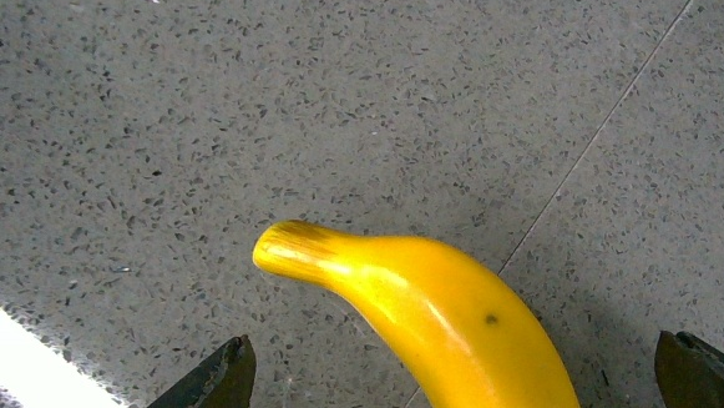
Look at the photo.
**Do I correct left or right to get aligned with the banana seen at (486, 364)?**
Right

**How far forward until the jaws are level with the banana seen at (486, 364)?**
1.7 cm

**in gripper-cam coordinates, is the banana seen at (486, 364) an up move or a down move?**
Down

